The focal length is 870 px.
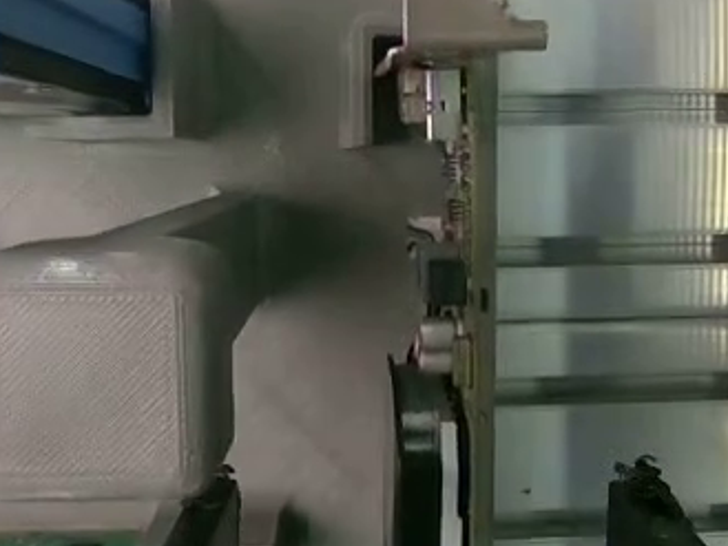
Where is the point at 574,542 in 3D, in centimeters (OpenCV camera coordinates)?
(6.1, 7.8, 25.6)

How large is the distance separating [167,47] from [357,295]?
85mm

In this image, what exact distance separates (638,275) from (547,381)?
40 millimetres

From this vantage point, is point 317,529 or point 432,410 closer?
point 432,410

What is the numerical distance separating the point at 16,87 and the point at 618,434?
18.6 cm

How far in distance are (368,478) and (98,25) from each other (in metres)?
0.144

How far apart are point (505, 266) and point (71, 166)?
0.121 meters

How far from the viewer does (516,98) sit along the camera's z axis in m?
0.238

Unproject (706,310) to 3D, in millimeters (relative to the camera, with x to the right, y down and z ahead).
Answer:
(98, 11, 246)

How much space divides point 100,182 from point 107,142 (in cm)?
1.1

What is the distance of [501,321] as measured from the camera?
24.7 centimetres

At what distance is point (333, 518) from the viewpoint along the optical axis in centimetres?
24.8

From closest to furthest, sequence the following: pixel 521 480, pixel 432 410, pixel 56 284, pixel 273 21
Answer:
pixel 56 284 < pixel 432 410 < pixel 273 21 < pixel 521 480

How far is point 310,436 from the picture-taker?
0.245 m

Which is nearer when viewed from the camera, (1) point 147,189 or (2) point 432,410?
(2) point 432,410

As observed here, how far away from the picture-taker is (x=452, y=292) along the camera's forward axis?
167 millimetres

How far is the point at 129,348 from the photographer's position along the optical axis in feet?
0.320

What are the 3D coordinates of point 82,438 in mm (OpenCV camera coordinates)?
(-31, 18, 99)

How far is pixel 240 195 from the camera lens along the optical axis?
22.8 centimetres

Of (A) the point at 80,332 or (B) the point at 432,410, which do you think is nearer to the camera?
(A) the point at 80,332

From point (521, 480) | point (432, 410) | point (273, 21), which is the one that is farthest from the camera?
point (521, 480)

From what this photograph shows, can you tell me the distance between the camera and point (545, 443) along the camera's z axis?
0.252m

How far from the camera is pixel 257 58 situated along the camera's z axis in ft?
0.757
